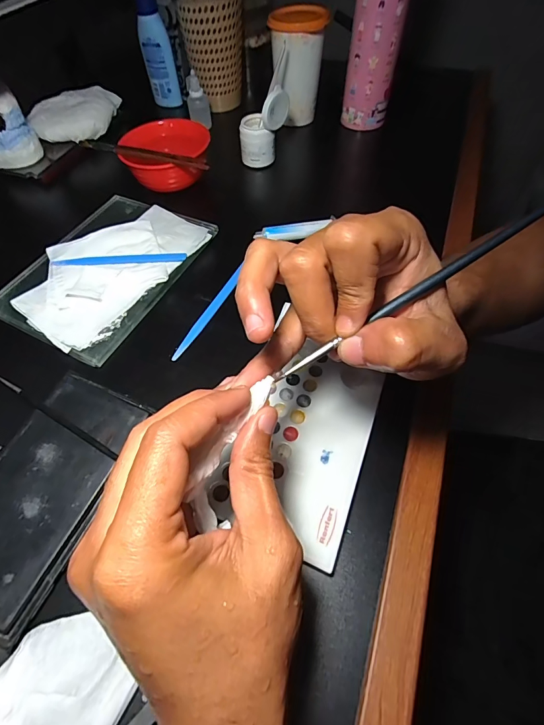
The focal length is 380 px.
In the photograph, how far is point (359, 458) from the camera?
0.263m

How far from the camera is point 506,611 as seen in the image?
1.416ft

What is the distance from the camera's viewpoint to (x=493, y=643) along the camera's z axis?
1.358ft

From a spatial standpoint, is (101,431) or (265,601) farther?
(101,431)

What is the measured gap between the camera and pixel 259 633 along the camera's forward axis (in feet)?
0.465

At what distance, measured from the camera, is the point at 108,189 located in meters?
0.542

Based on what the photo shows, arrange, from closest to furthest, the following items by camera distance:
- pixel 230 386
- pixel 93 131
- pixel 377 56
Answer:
pixel 230 386, pixel 377 56, pixel 93 131

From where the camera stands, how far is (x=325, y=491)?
10.04 inches

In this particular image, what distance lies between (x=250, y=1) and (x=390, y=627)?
72.1 centimetres

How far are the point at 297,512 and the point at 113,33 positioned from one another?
71.6 cm

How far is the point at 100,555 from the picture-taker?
12.6 centimetres

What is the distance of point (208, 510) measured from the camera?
0.647 ft

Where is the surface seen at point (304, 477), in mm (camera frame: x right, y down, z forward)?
(20, 74, 261)

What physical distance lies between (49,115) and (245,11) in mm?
321

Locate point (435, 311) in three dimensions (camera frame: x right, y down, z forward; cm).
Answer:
(7.7, -2.6, 18.5)

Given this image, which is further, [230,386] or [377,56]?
[377,56]

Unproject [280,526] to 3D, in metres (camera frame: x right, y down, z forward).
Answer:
(0.002, 0.065, 0.160)

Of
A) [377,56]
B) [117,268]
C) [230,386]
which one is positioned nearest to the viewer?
[230,386]

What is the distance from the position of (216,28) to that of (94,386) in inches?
19.59

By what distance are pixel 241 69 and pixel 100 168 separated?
0.263 m

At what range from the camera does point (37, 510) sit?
246mm

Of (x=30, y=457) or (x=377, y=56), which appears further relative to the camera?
(x=377, y=56)

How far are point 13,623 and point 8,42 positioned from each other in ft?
2.535
